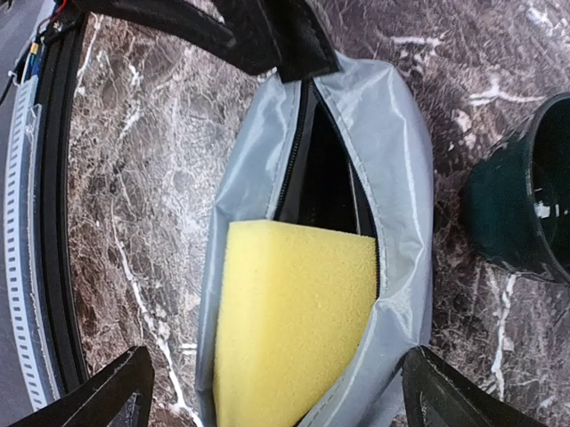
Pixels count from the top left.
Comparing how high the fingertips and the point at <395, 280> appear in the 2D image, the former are lower.
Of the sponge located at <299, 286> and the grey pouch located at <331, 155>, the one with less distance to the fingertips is the sponge.
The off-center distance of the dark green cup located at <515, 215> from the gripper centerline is 9.9 centimetres to the right.
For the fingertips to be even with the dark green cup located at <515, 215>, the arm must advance 2.9 centimetres.
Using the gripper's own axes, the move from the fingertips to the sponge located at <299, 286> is 0.7 centimetres to the right, 2.5 centimetres up and 1.5 centimetres forward.
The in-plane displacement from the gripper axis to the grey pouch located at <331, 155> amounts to 2.0 centimetres to the right and 5.9 centimetres up.
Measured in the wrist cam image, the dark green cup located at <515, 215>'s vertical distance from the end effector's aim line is 4.3 centimetres up.
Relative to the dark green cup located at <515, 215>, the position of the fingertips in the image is lower.
